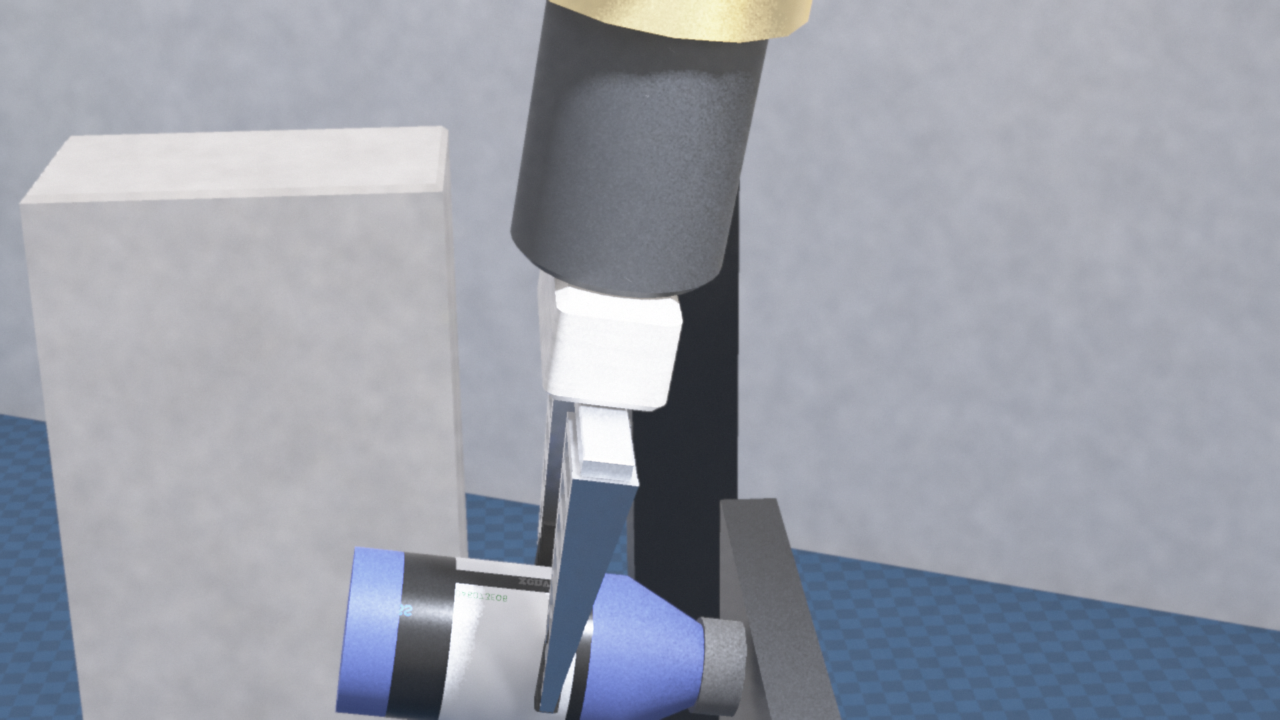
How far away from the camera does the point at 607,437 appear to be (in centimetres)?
55.6

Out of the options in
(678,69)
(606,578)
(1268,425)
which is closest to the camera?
(678,69)

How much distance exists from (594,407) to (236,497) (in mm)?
767

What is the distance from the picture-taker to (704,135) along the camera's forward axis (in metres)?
0.544

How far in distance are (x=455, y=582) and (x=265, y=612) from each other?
72.7 centimetres

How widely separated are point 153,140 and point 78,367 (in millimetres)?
167

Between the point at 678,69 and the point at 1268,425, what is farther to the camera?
the point at 1268,425

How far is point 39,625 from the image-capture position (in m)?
2.570

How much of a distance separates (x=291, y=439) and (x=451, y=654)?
68.5 cm

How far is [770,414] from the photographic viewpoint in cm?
269.2

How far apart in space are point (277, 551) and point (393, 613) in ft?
2.333

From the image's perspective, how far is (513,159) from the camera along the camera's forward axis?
271.1cm

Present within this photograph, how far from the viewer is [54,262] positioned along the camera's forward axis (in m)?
1.233

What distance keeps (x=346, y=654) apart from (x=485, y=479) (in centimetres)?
229.2

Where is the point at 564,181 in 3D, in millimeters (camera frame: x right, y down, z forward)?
(-20, -47, 551)

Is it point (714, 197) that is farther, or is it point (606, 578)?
point (606, 578)

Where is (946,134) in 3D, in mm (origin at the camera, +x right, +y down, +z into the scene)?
(365, -269, 2471)

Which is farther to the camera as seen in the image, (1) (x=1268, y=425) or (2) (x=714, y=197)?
(1) (x=1268, y=425)

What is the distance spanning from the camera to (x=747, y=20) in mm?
522

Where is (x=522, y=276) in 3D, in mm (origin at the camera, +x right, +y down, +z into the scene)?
(-157, -111, 2766)

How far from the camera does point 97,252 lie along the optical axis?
4.044ft

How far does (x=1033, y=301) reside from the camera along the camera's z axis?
2500 millimetres

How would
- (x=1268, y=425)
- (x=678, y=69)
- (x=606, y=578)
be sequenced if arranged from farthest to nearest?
(x=1268, y=425) → (x=606, y=578) → (x=678, y=69)
